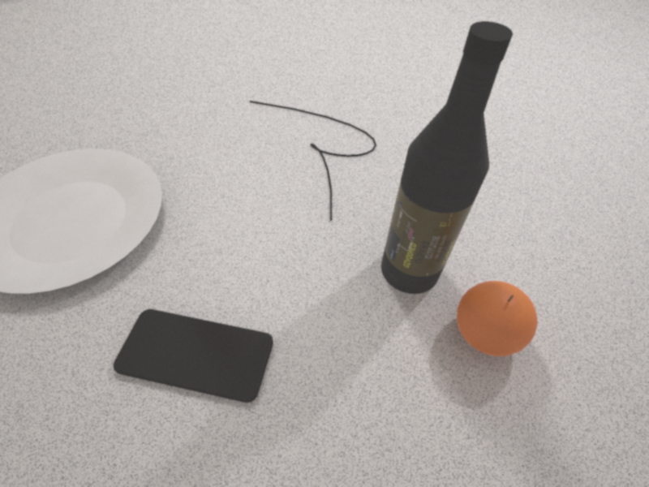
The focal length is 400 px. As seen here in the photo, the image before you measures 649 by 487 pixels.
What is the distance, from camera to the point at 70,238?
53.7cm

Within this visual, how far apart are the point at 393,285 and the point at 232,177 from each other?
300 mm

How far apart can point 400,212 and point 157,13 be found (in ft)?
2.889

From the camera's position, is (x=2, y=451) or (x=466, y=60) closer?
(x=466, y=60)

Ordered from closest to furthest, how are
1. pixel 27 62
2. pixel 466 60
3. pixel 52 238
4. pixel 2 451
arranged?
pixel 466 60 < pixel 2 451 < pixel 52 238 < pixel 27 62

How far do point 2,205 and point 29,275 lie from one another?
14.4 cm

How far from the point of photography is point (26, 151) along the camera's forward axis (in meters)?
0.646

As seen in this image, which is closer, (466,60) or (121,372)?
(466,60)

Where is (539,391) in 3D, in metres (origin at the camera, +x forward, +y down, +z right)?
(0.431, 0.158, 0.229)

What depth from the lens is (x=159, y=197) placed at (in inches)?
22.13

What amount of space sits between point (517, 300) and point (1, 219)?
65.8cm

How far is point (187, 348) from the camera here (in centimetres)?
44.3

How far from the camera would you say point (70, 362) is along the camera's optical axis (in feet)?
1.439

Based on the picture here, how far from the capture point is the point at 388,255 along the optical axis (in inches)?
18.97

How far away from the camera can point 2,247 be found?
0.522 m

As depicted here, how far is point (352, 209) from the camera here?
23.05 inches

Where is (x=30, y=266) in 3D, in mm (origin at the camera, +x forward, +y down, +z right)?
(505, 29, -368)

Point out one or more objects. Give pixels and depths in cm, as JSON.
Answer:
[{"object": "bottle", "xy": [444, 169], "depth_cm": 34.9}, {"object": "phone", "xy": [195, 355], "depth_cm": 43.8}, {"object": "plate", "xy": [72, 217], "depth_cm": 55.9}]
